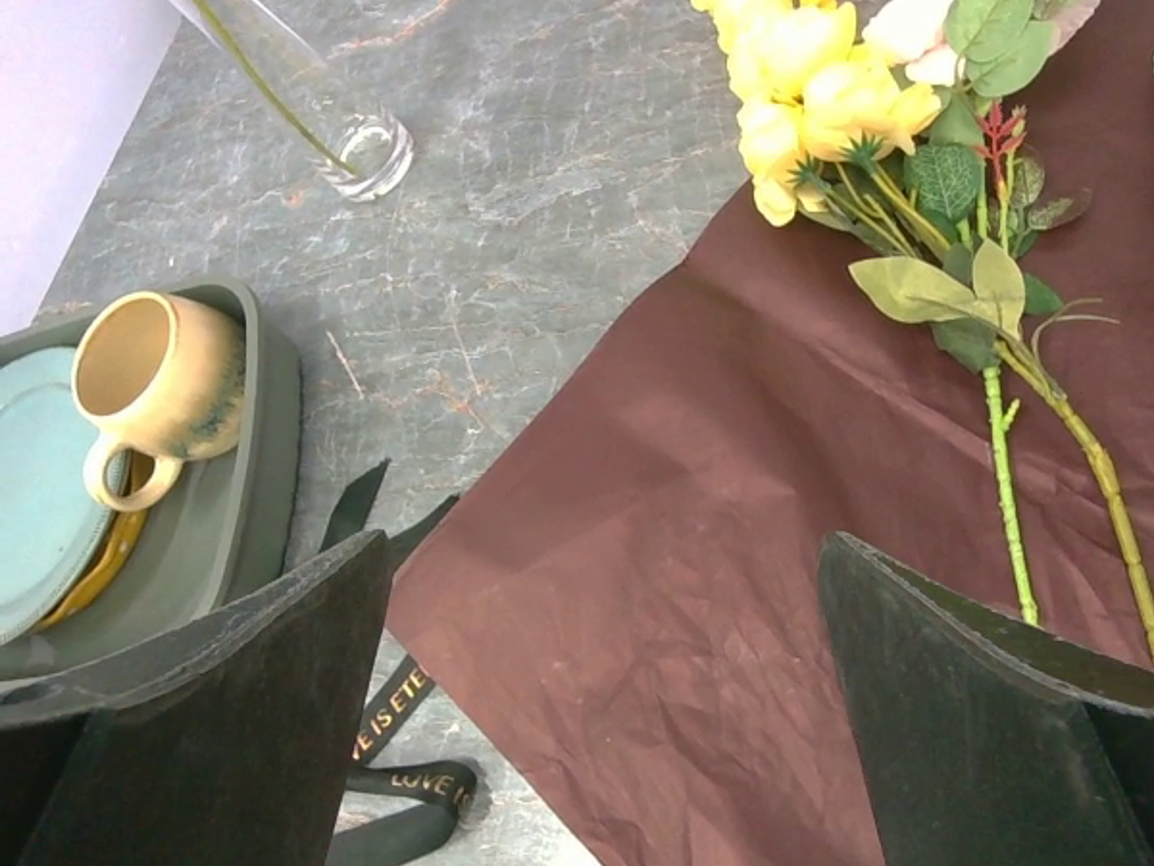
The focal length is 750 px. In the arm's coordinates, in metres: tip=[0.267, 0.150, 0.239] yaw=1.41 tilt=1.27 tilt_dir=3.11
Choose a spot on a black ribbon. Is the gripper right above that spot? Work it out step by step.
Black ribbon: at (381, 845)
Where the gripper would land: (786, 658)
Offset right in the image ~ -0.214 m
Offset up in the image ~ -0.084 m
Image right, in the arm's axes = (cos(yaw), sin(yaw)) = (cos(1.41), sin(1.41)) = (0.160, 0.987)
Image up, in the arm's axes = (-sin(yaw), cos(yaw)) = (-0.987, 0.160)
Move = offset right * image right + offset up * image up = -0.214 * (0.160, 0.987) + (-0.084) * (-0.987, 0.160) = (0.049, -0.225) m
Target = tip + move = (0.267, 0.150) + (0.049, -0.225) = (0.316, -0.075) m
Length of the move = sqrt(0.049**2 + (-0.225)**2) = 0.230 m
Lined up (within 0.02 m)? 0.230 >= 0.02, so no
